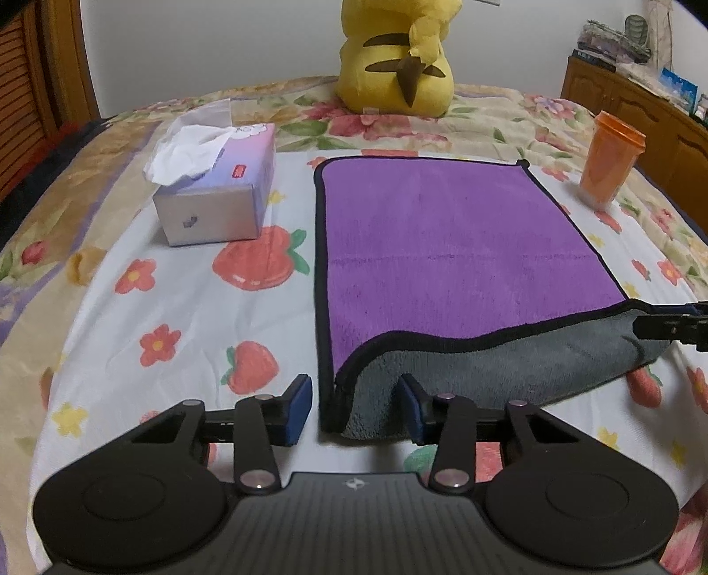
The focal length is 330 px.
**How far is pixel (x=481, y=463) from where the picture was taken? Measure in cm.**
15.8 cm

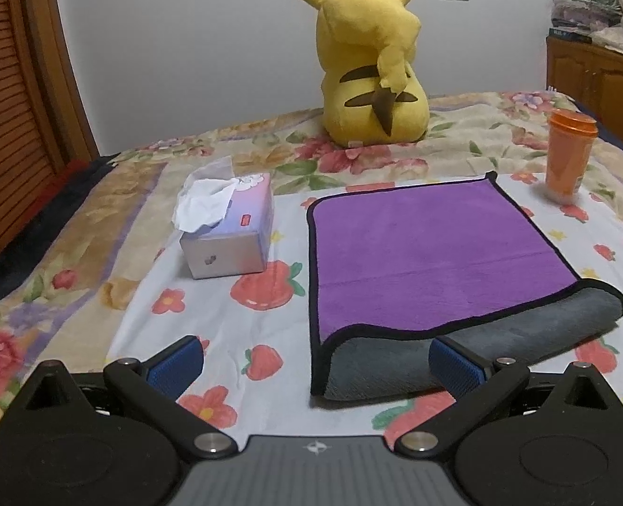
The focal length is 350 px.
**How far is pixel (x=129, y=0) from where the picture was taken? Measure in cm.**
118.9 cm

